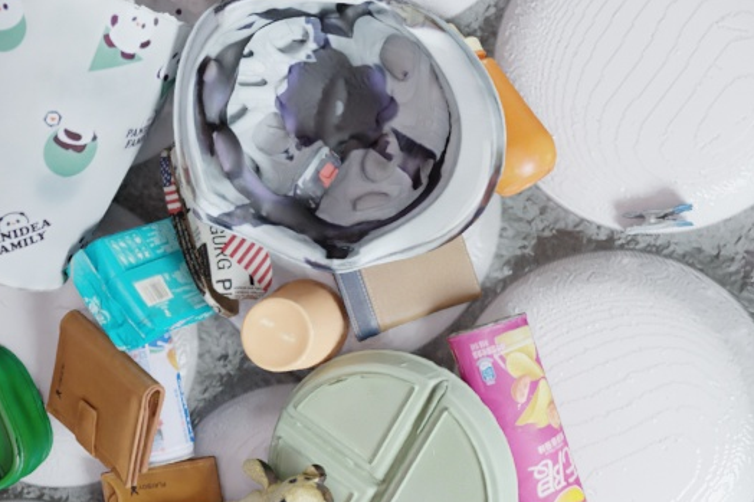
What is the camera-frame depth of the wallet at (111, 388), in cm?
114.1
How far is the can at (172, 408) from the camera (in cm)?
115.6
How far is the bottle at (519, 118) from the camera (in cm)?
108.1
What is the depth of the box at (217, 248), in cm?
110.9
